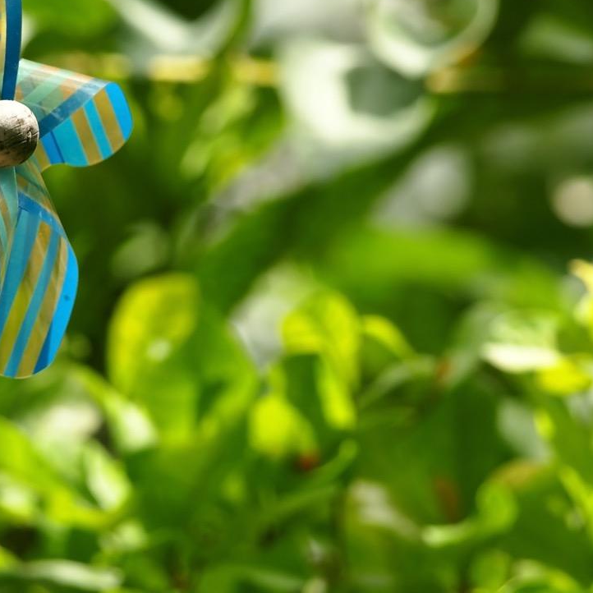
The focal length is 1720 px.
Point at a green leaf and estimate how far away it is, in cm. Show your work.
Location: (149, 327)
Edge pixels: (114, 383), (184, 273)
Size in pixels = √((184 - 114)² + (383 - 273)²) = 130 px
Real size ≈ 6.3 cm
Depth = focal length × real size / size in pixels = 1720 × 6.3 / 130 = 83.4 cm
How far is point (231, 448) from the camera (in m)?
0.756
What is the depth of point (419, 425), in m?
0.782
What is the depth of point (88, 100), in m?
0.673
